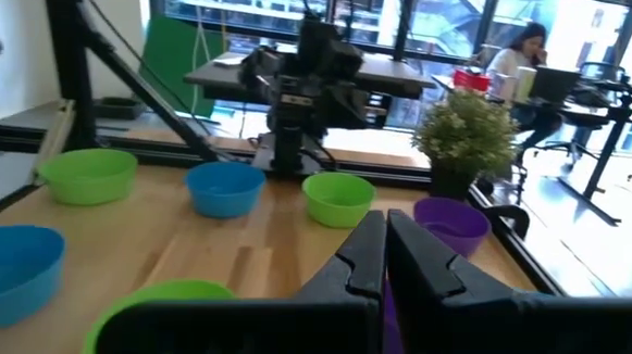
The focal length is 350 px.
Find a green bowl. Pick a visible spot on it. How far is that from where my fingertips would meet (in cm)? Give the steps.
Where the fingertips would meet: at (388, 222), depth ≈ 10.9 cm
Green bowl: at (339, 193), depth ≈ 61.8 cm
Forward = object depth - fingertip depth = 61.8 - 10.9 = 50.9 cm
Right of the fingertips ≈ -3.6 cm
Down from the fingertips ≈ 3.6 cm
Straight-line distance = √(forward² + right² + down²) = √(50.9² + (-3.6)² + 3.6²) = 51.2 cm
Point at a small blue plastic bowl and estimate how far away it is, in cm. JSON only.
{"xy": [223, 184], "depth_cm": 59.6}
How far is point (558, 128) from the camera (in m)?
2.888
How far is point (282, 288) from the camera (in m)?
0.415
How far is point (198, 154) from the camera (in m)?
0.675
